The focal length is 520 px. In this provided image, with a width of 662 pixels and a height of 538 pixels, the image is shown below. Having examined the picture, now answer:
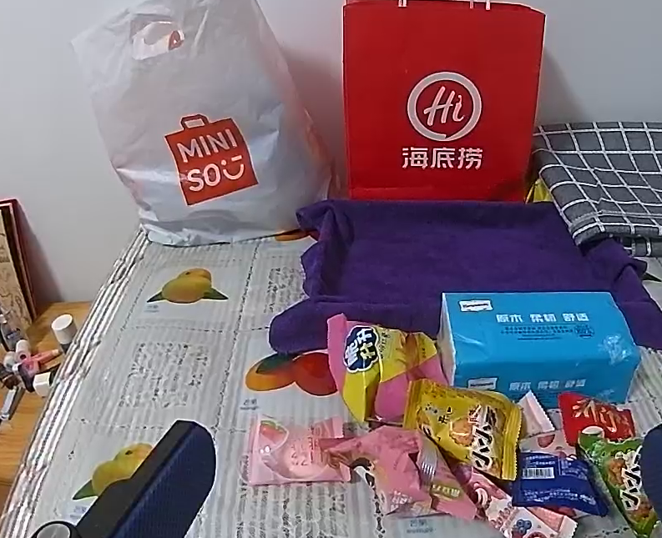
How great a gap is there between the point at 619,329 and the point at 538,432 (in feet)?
0.369

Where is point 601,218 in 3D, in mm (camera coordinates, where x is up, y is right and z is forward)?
(61, 307, 527)

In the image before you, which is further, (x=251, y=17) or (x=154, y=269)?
(x=154, y=269)

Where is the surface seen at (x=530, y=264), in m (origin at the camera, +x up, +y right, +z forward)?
(0.005, 0.222, 0.543)

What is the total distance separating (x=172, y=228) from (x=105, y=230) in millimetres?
250

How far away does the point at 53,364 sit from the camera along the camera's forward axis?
0.703 meters

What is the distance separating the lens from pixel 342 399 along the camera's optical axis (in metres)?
0.411

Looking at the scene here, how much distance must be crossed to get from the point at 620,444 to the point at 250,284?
0.394 meters

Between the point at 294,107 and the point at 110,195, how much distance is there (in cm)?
37.3

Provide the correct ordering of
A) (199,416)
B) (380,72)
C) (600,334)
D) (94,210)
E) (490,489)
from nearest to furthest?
(490,489)
(600,334)
(199,416)
(380,72)
(94,210)

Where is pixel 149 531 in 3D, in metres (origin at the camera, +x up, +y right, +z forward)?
(-0.047, -0.035, 0.081)

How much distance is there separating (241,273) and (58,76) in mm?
441

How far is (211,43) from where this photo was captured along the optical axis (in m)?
0.464

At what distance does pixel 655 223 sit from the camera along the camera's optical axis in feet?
1.719

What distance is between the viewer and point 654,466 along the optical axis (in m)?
0.088

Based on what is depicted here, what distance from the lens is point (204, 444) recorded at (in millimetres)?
107

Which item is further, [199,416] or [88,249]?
[88,249]

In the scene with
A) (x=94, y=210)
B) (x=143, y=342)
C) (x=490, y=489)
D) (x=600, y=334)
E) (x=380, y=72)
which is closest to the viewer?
(x=490, y=489)

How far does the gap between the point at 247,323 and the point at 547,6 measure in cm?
56.5

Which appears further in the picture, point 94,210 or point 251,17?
point 94,210

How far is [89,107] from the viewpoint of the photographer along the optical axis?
0.684 m

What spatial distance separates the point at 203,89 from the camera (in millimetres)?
499

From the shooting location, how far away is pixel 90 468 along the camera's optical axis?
353 millimetres
